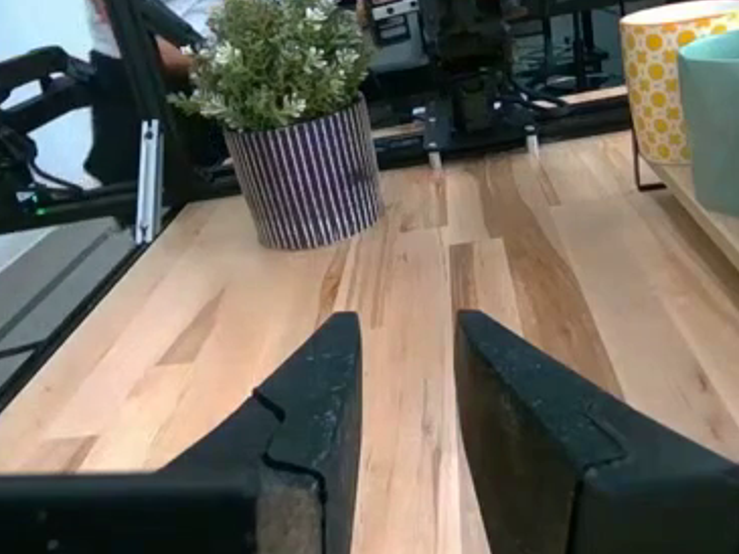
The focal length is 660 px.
- the green mug camera depth (centimeters): 36.9
- the green mug offset from gripper (L/R) (centimeters; count left as positive): -19.4
